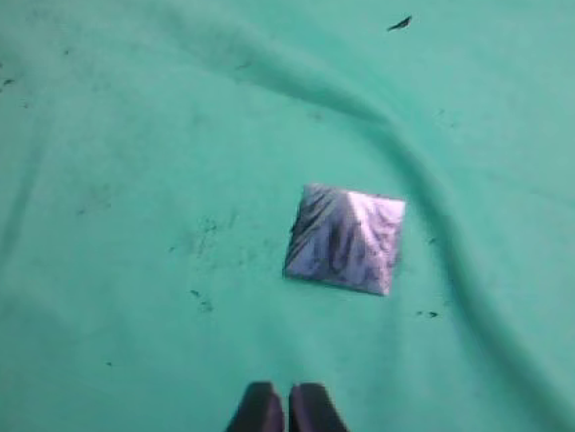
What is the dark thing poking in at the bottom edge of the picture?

gripper fingers

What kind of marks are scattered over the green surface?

dark specks and smudges

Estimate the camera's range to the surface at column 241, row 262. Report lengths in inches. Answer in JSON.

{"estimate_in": 15}

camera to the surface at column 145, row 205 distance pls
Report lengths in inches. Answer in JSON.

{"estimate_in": 16}

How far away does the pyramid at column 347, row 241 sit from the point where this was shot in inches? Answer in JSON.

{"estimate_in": 15}

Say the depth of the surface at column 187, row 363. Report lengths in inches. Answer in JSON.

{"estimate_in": 14}

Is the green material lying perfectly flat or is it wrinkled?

It is wrinkled, with a raised fold running down the right side.

